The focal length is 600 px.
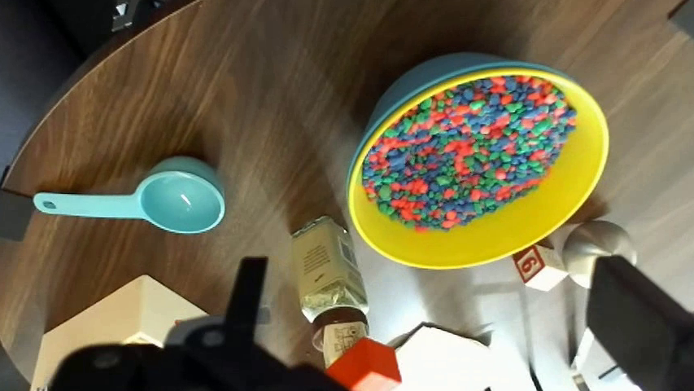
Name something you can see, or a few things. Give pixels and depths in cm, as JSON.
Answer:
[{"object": "letter block", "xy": [539, 267], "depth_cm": 56.1}, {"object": "teal scoop", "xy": [181, 201], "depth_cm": 44.1}]

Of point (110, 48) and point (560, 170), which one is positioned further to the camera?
point (560, 170)

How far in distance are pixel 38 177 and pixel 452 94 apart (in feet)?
0.983

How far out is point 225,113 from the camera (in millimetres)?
420

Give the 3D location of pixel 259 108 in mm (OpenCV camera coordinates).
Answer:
(-63, -62, 422)

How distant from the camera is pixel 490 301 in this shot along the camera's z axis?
64.3cm

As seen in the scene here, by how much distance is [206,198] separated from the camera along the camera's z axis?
43.6cm

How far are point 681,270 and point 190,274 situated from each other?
1.707 ft

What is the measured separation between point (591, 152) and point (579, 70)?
75 mm

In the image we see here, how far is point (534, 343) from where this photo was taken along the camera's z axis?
0.718 meters

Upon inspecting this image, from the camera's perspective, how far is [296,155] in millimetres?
457

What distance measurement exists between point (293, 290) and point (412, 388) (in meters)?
0.269

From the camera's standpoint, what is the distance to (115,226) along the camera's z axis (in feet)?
1.547

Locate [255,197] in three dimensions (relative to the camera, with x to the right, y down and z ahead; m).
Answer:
(-0.074, 0.002, 0.478)

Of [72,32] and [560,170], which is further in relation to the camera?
[72,32]

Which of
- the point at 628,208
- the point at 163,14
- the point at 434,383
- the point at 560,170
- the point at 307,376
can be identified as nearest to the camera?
the point at 307,376

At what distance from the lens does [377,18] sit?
38.9cm

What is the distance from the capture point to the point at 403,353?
68.1 cm
